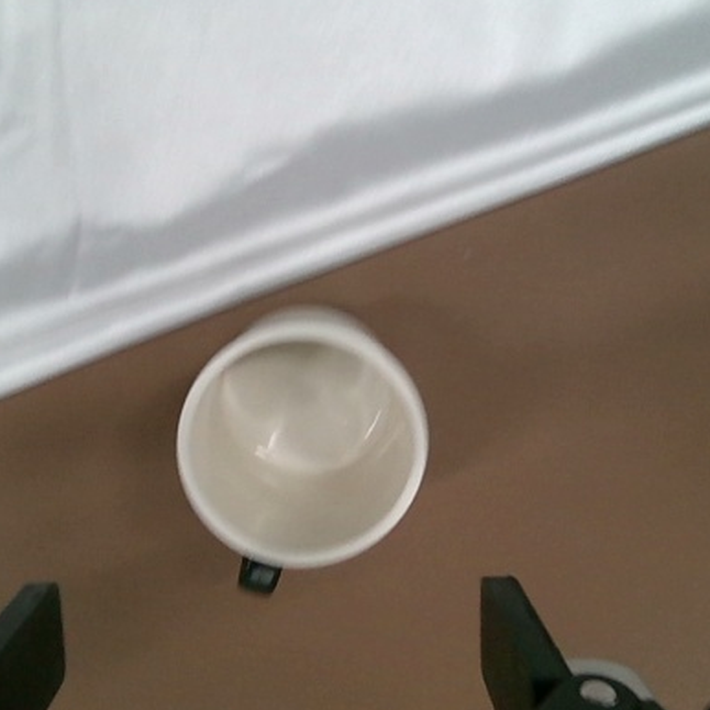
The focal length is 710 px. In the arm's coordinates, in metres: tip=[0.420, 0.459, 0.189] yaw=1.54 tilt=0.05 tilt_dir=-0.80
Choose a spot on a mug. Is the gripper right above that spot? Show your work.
Mug: at (303, 437)
Where the gripper would land: (308, 401)
Offset right in the image ≈ -0.002 m
Offset up in the image ≈ -0.017 m
Image right, in the arm's axes = (cos(yaw), sin(yaw)) = (cos(1.54), sin(1.54)) = (0.031, 1.000)
Image up, in the arm's axes = (-sin(yaw), cos(yaw)) = (-1.000, 0.031)
Move = offset right × image right + offset up × image up = -0.002 × (0.031, 1.000) + (-0.017) × (-1.000, 0.031) = (0.017, -0.003) m
Goal = tip + move = (0.420, 0.459) + (0.017, -0.003) = (0.437, 0.456) m
Length of the move = √(0.017² + (-0.003)²) = 0.017 m
Lined up (within 0.02 m)? 0.017 < 0.02, so yes
